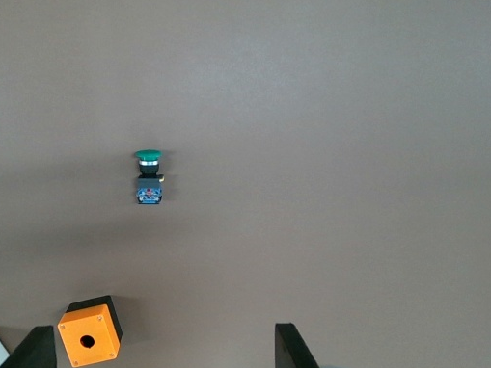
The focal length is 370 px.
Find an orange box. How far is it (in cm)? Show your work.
Location: (90, 332)
Endpoints: (82, 306), (97, 363)
Span in pixels = sqrt((97 - 82)^2 + (363 - 306)^2) = 59 px
Real span: about 9.0 cm
Distance from the camera = focal length * real span / span in pixels = 370 * 9.0 / 59 = 56.4 cm
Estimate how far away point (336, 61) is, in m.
0.541
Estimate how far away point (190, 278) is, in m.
0.615
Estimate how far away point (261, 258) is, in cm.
60.9
